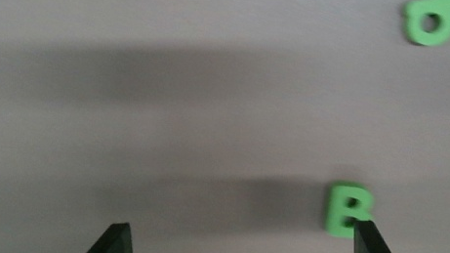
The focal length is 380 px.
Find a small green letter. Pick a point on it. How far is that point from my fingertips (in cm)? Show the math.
Where the fingertips would meet: pixel (243, 228), depth ≈ 16.4 cm
Small green letter: pixel (349, 203), depth ≈ 21.5 cm
Forward = object depth - fingertip depth = 21.5 - 16.4 = 5.1 cm
Right of the fingertips ≈ 5.7 cm
Down from the fingertips ≈ 0.5 cm
Total distance = √(forward² + right² + down²) = √(5.1² + 5.7² + 0.5²) = 7.7 cm
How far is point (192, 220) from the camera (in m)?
0.214
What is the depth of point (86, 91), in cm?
19.8
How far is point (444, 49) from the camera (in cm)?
20.4
